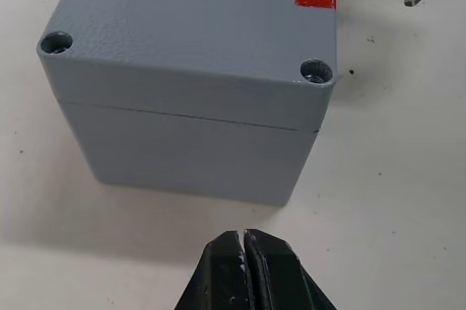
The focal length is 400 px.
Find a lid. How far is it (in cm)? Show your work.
Location: (183, 39)
Opposite edges: (39, 48), (335, 48)
Size in the image = 335 - 39 = 296 px
Physical size ≈ 6.9 cm
Distance from the camera = focal length · physical size / size in the image = 400 · 6.9 / 296 = 9.3 cm
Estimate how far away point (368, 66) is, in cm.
17.0
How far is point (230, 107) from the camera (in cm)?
9.8
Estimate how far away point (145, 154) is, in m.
0.12
